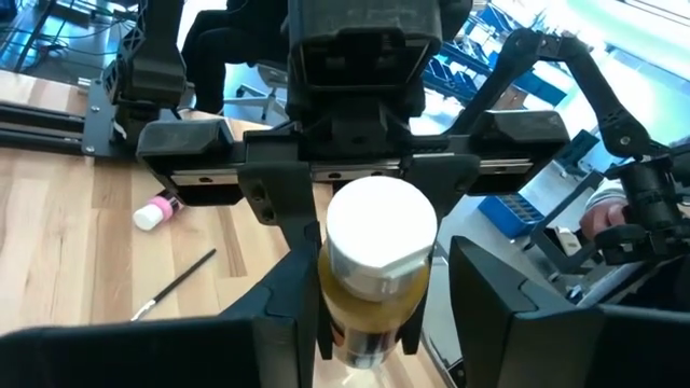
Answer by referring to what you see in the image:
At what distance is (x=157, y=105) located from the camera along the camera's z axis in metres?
0.484

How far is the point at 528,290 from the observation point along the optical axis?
0.074 m

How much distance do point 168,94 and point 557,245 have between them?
2923 millimetres

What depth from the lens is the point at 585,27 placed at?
14.059ft

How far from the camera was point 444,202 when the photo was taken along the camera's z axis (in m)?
0.157

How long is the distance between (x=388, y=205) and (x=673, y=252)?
659 mm

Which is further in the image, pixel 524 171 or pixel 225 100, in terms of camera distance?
pixel 225 100

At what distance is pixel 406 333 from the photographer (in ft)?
0.422

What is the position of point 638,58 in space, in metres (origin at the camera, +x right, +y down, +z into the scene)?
(3.376, -1.606, 4.001)

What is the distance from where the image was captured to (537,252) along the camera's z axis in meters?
2.883

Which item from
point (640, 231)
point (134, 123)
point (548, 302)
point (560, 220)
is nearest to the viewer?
point (548, 302)

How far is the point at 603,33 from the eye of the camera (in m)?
4.197

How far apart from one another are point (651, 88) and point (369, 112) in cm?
527.0

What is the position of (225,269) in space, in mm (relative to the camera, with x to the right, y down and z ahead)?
(-156, 93, 448)

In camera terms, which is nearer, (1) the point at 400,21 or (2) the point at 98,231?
(1) the point at 400,21

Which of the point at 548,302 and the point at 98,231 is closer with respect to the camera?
the point at 548,302

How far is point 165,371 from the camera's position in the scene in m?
0.040

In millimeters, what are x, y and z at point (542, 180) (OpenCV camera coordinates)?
(2101, -181, 3731)

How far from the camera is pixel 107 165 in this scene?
487 millimetres

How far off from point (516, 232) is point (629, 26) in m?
3.194

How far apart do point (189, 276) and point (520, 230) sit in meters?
2.907

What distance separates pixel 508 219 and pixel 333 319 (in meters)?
3.122

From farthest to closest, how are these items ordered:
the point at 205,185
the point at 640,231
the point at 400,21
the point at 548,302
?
the point at 640,231 > the point at 205,185 > the point at 400,21 > the point at 548,302
